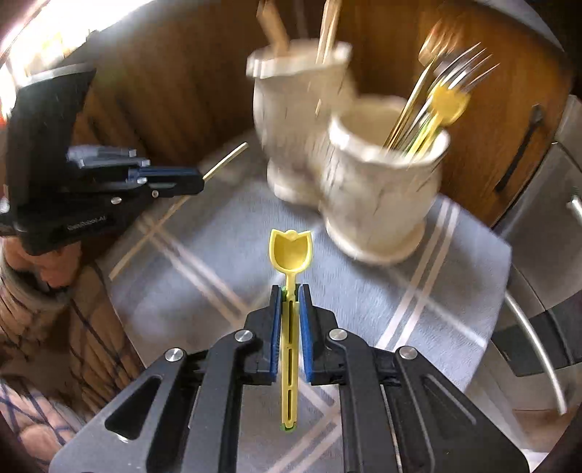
Seen from the camera, the surface at <126, 111> lies at a depth of 0.248 m.
The surface at <289, 303> lies at a distance from the surface at <406, 143> of about 0.134 m.
Looking through the camera, the surface at <406, 143> is about 0.135 m away.
The 3D distance between the surface at <410, 111> and the surface at <126, 111> comes to 0.388 m.
From the lens, the surface at <180, 188> is about 0.149 m away.
The range from the camera to the surface at <439, 258> is 0.185 m.
The depth of the surface at <218, 100> is 0.342 m.
From the lens, the surface at <410, 111> is about 0.127 m away.
